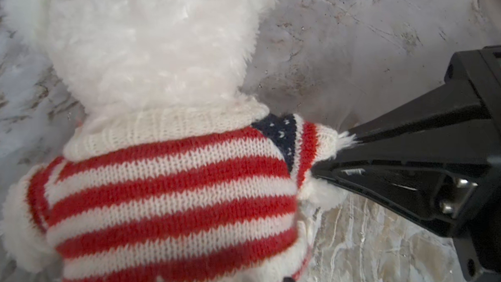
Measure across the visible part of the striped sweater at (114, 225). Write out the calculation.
Real span ≈ 14.6 cm
Opposite edges: (4, 241), (296, 200)
Span in pixels = √((296 − 4)² + (241 − 200)²) = 295 px
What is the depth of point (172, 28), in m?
0.124
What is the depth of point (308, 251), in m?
0.142
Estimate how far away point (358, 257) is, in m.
0.228
